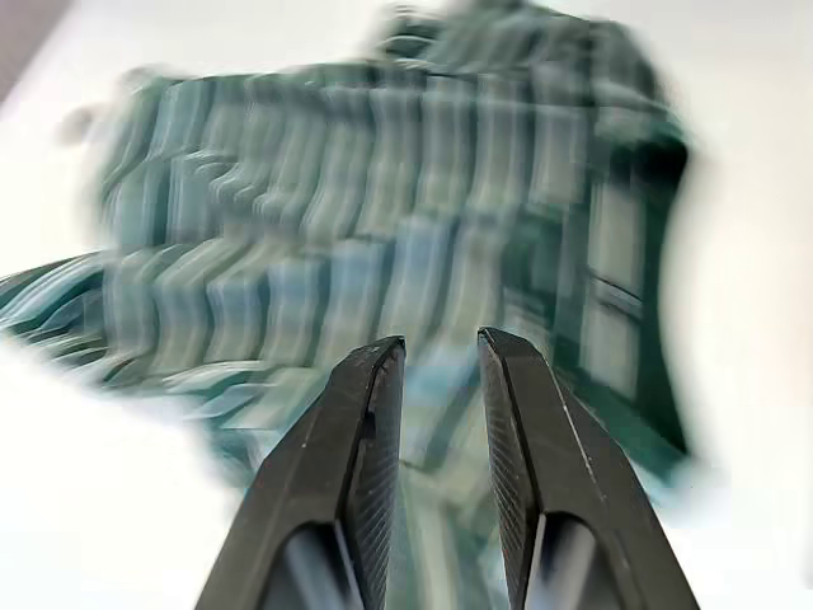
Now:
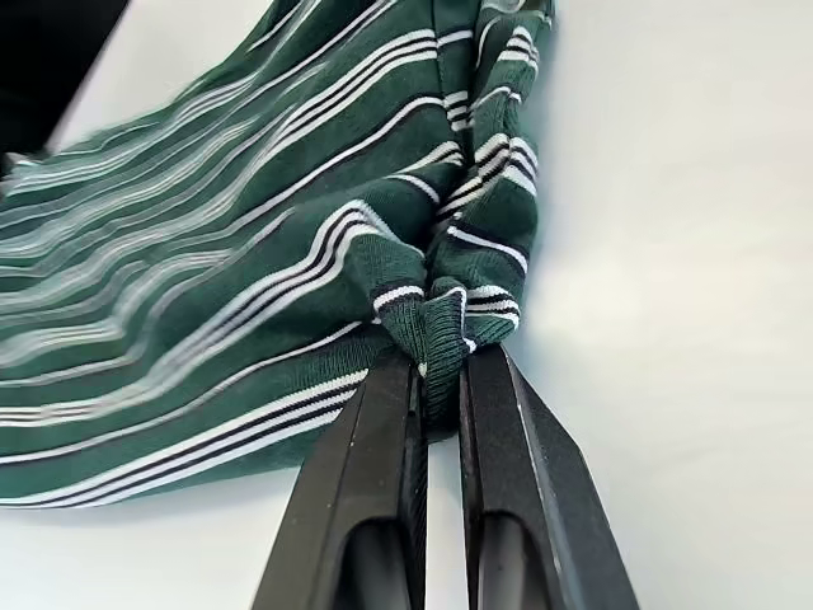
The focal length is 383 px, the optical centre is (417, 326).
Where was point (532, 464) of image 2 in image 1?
on the gripper
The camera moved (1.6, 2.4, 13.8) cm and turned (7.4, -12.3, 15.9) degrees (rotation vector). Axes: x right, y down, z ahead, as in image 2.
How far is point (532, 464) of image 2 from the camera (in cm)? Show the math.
Match in image 1: it moves with the camera, so can't triangulate
Depth ≈ 5.7 cm
